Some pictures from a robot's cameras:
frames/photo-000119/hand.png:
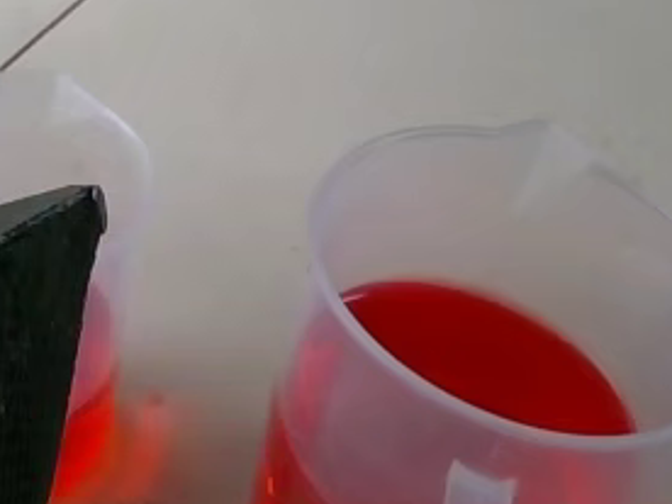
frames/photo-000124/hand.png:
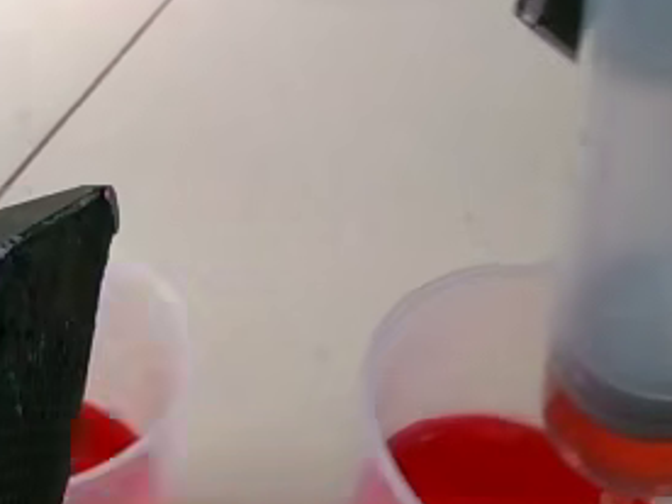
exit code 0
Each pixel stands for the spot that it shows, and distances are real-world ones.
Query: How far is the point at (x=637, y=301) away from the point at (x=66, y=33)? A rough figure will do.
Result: 15 inches.
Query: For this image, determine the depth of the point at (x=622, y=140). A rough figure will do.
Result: 5 inches.
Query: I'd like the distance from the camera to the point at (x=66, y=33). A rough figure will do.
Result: 18 inches.
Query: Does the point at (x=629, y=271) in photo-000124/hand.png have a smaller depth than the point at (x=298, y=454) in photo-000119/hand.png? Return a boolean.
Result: True
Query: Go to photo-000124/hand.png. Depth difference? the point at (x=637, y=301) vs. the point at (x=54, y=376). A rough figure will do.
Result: 2 inches.
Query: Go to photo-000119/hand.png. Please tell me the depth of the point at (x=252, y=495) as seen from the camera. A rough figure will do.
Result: 10 inches.
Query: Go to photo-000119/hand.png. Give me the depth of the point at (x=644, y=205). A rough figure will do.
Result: 8 inches.
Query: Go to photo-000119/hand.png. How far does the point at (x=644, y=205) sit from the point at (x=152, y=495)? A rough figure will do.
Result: 6 inches.
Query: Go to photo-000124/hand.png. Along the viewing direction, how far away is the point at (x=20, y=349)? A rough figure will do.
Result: 3 inches.
